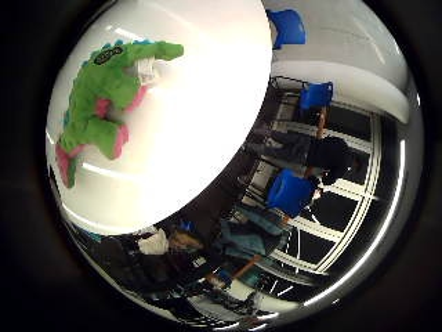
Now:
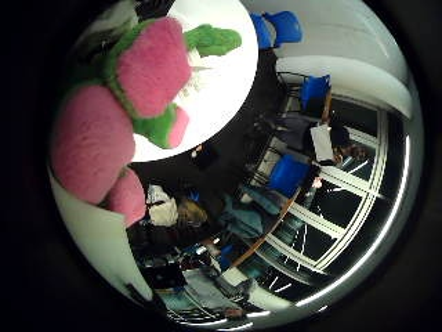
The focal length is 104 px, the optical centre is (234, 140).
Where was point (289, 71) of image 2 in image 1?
[287, 76]
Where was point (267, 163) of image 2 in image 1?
[259, 173]
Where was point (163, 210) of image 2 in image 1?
[152, 243]
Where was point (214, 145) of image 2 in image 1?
hidden
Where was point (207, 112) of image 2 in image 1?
[199, 151]
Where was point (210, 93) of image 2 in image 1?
[204, 112]
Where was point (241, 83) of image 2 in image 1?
[252, 93]
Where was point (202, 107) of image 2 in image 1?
[188, 142]
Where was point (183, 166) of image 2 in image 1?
hidden
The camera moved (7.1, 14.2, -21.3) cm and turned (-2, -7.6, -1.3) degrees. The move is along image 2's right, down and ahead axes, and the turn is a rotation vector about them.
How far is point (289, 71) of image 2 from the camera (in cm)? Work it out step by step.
Same point in image 1: (287, 76)
Lens distortion: too large to triangulate
Depth ≈ 155.3 cm
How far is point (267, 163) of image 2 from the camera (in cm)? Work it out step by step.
Same point in image 1: (259, 173)
Lens distortion: small
With the camera's turn undone = (259, 173) rotated by (2, 7.6, 1.3) degrees = (273, 171)
Shift in y = 171 - 163 = 8 px, too small to triangulate
Depth ≈ 251.8 cm
